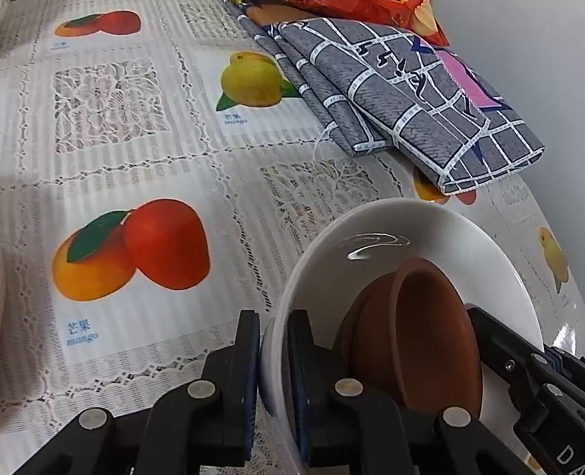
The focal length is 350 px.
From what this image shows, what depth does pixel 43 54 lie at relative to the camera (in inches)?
8.04

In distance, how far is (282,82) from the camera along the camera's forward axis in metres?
0.272

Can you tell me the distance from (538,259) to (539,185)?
0.233 metres

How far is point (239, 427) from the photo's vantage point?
68 mm

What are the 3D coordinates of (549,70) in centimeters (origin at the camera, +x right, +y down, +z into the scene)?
(37.6, -23.6, 36.2)

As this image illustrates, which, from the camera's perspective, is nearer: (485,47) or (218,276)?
(218,276)

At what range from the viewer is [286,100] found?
26.7 centimetres

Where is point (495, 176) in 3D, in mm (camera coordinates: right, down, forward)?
(204, -60, 305)

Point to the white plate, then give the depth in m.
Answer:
[396, 234], 0.136 m

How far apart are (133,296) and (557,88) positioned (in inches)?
21.97

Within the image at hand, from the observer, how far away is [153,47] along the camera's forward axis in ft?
0.808

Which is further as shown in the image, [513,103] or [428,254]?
[513,103]

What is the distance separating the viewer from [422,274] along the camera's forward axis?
0.406 feet

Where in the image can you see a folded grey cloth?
(403,92)

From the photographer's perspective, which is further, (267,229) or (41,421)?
(267,229)

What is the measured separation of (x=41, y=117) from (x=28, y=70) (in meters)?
0.062

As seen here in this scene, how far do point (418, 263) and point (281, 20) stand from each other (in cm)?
30.4

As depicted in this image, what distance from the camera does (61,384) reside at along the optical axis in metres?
0.126

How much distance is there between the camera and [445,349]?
128 millimetres

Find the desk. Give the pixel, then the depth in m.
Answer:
(141, 132), 0.204 m
